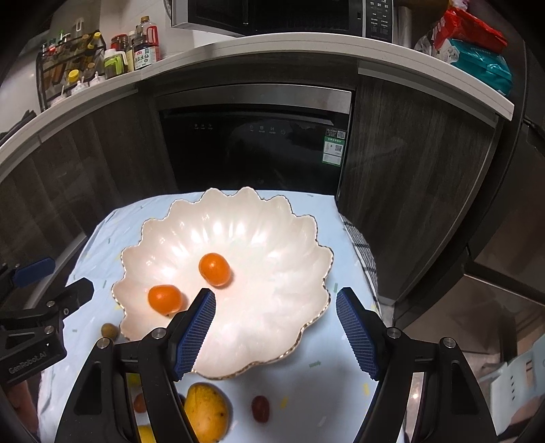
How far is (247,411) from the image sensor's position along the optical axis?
0.168 m

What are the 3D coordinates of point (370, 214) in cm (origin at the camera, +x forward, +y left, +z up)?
(48.0, -23.4, 5.3)

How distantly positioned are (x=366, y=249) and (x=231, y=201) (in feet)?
0.778

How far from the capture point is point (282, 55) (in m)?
0.302

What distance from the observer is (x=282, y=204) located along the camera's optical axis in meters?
0.308

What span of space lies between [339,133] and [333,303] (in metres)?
0.328

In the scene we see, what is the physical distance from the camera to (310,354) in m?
0.215

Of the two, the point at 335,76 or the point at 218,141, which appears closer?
the point at 335,76

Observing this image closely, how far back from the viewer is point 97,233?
0.348 metres

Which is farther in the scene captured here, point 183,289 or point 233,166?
point 233,166

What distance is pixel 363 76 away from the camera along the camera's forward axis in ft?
0.908

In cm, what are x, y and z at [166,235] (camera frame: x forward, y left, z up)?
(30.2, 17.3, 0.1)

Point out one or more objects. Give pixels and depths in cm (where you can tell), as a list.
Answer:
- checked cloth (361, 248): 33.0 cm
- dark red fruit (261, 408): 16.2 cm
- white scalloped bowl (272, 238): 31.7 cm
- mango (205, 411)

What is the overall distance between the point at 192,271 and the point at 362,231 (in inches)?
16.90

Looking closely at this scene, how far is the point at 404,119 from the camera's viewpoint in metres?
0.297

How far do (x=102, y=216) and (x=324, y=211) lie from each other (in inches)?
25.52

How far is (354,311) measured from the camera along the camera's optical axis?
0.294 feet

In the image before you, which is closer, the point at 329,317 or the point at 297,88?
the point at 329,317
